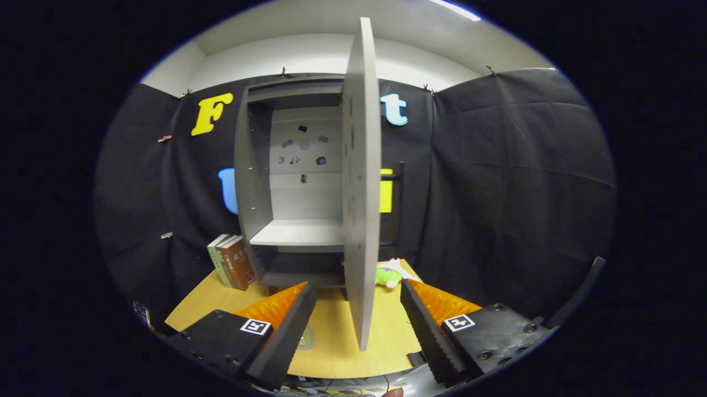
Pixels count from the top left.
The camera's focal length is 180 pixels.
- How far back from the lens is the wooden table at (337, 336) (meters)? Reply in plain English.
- Somewhere near 0.446 metres.
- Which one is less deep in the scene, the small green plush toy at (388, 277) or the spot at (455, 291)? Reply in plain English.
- The nearer one is the small green plush toy at (388, 277).
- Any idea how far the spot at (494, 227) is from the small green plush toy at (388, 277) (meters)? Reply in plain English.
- Straight line: 0.576 metres.
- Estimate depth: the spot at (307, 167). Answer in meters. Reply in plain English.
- 0.797 metres from the camera.
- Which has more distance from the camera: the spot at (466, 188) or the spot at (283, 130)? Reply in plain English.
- The farther one is the spot at (466, 188).
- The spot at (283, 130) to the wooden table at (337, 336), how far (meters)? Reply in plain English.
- Around 0.995 metres, point to point.
